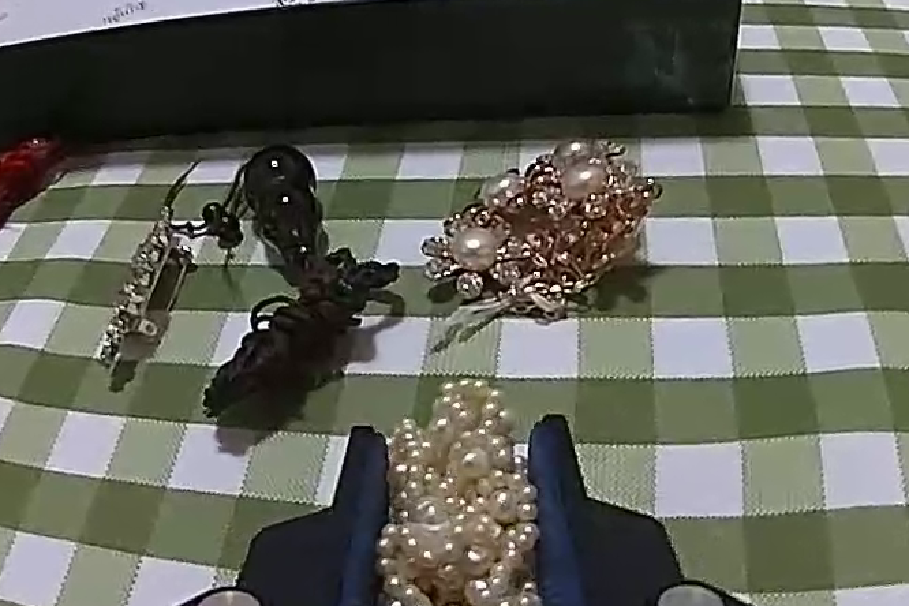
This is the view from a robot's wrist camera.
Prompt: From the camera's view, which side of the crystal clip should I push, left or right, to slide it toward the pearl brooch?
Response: left

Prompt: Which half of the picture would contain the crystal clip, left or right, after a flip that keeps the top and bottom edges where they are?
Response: right

